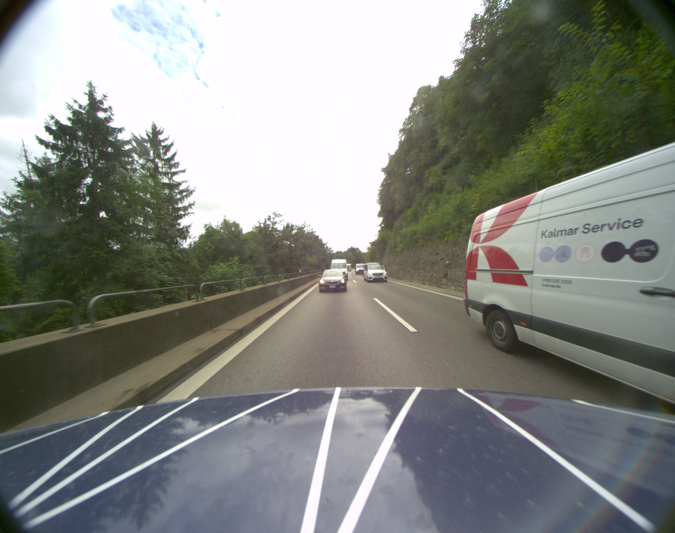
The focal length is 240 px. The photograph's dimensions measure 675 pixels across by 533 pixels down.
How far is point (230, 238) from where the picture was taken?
66.6 ft

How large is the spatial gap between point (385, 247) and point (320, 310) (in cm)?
3146

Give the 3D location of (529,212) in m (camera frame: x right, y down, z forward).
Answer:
(2.82, -0.84, 3.51)

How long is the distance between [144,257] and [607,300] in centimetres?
1679

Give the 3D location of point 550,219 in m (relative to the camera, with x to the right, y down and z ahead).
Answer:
(2.78, -0.66, 3.12)

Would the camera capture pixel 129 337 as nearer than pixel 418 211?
Yes

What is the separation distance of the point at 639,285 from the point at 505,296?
5.51ft

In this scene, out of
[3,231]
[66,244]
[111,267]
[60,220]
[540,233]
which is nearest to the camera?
[540,233]

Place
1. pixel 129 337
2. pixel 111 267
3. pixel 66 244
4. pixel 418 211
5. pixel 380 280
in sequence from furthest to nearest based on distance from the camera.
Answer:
pixel 418 211 > pixel 380 280 > pixel 111 267 > pixel 66 244 > pixel 129 337

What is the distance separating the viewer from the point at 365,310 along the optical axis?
8983 mm

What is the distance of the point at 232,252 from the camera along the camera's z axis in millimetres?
21105

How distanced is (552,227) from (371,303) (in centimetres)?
797

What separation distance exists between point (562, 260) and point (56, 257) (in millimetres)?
15941

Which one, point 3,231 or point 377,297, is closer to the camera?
point 377,297

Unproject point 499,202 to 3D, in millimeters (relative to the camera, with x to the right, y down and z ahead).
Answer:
(7534, -3094, 11081)

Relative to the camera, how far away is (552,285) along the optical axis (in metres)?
2.98

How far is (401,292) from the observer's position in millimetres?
14071

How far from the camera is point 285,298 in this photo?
39.5 ft

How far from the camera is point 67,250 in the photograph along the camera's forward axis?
9.98 metres

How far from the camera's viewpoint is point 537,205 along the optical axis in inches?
135

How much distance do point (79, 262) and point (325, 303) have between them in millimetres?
10269

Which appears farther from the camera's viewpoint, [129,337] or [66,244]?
[66,244]

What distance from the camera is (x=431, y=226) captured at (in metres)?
19.5
